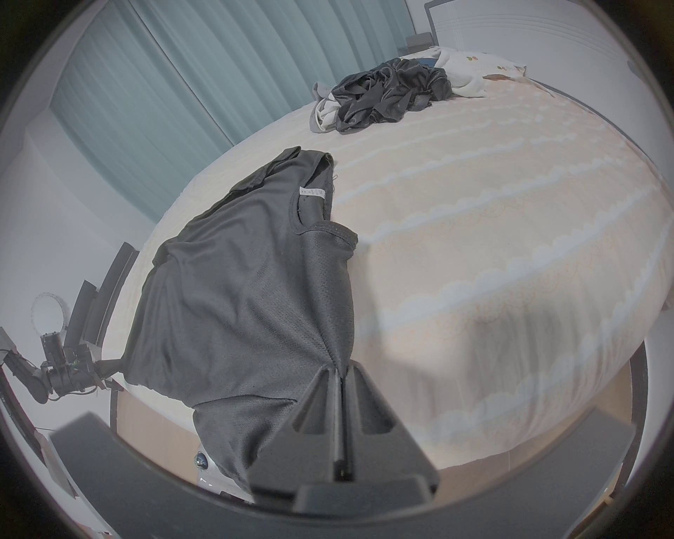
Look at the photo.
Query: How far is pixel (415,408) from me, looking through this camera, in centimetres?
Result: 8.8
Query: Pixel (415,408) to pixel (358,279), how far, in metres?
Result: 0.101
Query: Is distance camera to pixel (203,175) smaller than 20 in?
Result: Nope
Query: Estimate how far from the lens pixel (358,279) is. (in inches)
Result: 5.8
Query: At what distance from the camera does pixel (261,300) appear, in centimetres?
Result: 16.0
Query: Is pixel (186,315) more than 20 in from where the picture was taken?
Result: Nope
